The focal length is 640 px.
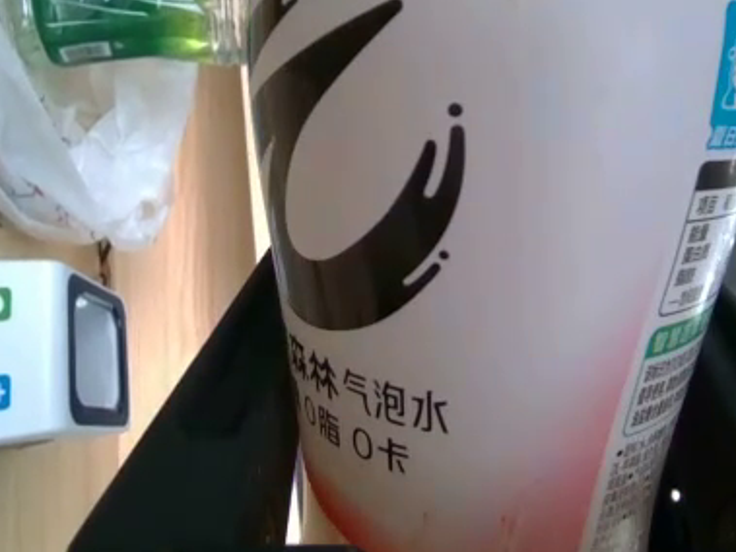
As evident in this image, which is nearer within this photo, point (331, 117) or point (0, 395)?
point (331, 117)

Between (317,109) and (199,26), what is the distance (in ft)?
1.70

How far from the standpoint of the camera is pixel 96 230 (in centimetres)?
51.8

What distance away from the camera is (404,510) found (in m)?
0.09

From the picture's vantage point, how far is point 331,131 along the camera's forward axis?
0.07 meters

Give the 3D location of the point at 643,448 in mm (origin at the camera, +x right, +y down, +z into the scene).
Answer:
(36, 23, 81)

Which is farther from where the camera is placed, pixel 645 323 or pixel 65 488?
pixel 65 488

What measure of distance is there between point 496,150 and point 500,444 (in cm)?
3.6

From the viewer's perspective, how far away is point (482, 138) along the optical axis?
6.2 centimetres

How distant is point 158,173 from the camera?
65.9 centimetres

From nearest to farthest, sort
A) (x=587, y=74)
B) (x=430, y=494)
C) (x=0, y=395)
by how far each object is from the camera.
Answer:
(x=587, y=74) < (x=430, y=494) < (x=0, y=395)

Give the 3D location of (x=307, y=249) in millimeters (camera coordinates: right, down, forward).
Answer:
(-7, -3, 77)

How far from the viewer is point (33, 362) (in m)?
0.35

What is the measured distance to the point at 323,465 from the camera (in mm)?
92

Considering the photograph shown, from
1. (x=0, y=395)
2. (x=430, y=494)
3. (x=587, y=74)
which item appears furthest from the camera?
(x=0, y=395)

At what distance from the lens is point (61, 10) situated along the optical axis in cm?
51.3

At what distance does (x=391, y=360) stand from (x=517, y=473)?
0.071 ft

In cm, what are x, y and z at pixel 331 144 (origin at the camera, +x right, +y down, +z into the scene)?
(-0.4, -1.4, 7.0)

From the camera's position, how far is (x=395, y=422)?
0.259ft

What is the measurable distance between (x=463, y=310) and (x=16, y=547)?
459 millimetres

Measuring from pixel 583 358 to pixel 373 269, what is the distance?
0.085 feet

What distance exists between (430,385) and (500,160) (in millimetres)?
28
